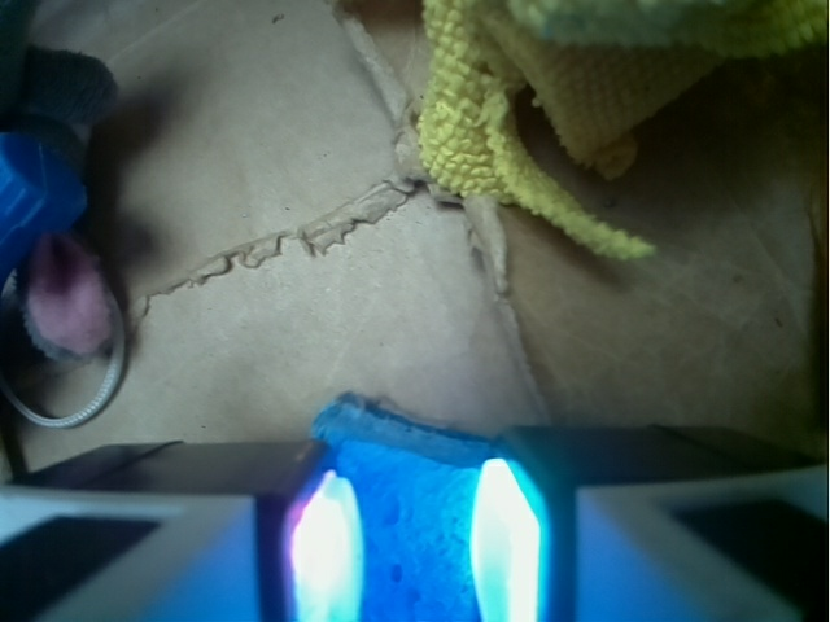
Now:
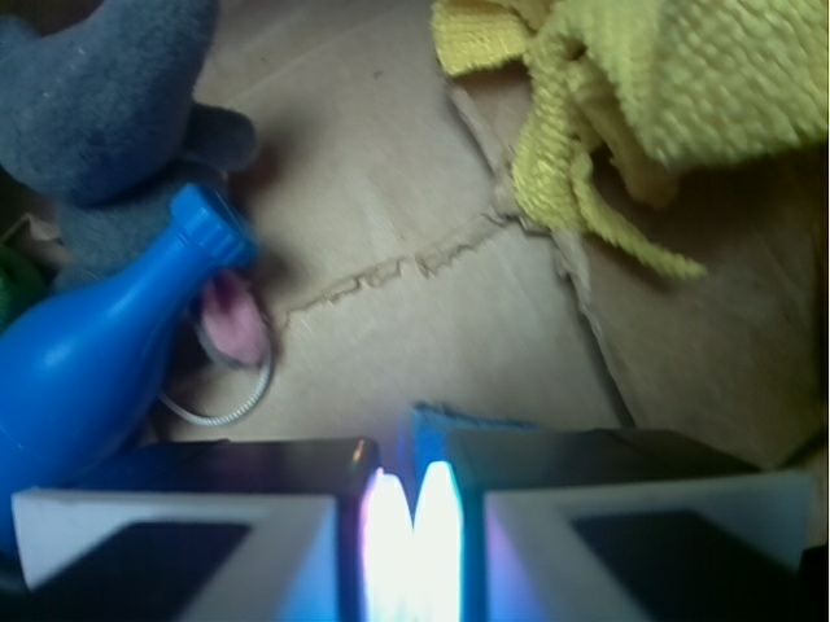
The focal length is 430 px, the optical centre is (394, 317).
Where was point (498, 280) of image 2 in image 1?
[401, 263]
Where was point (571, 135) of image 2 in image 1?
[477, 65]
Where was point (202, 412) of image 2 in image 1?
[49, 412]
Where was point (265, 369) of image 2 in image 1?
[115, 364]
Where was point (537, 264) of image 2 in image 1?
[450, 244]
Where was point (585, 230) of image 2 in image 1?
[503, 196]
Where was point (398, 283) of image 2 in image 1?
[278, 263]
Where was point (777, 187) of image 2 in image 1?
[766, 155]
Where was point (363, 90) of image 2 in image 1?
[259, 37]
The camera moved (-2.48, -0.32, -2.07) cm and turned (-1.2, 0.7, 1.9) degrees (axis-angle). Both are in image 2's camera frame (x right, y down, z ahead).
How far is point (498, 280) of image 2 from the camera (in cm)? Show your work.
Same point in image 1: (401, 263)
Lens distortion: small
With the camera's turn undone = (401, 263) rotated by (1.2, -0.7, -1.9) degrees = (394, 254)
Shift in x = 394 - 498 = -104 px
Pixels from centre = 394 - 394 = 0 px
Depth = (focal length * move right - pixels from centre * move ahead) / shift = (430 * (-2.48) - 0 * (-2.07)) / (-104) = (-1066.4 - 0) / (-104) = -1066.4 / (-104) = 10.3 cm
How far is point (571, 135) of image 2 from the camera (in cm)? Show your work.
Same point in image 1: (477, 65)
Lens distortion: small
With the camera's turn undone = (477, 65) rotated by (1.2, -0.7, -1.9) degrees = (464, 51)
Shift in x = 464 - 571 = -107 px
Pixels from centre = 464 - 394 = 70 px
Depth = (focal length * move right - pixels from centre * move ahead) / shift = (430 * (-2.48) - 70 * (-2.07)) / (-107) = (-1066.4 - (-144.9)) / (-107) = -921.5 / (-107) = 8.6 cm
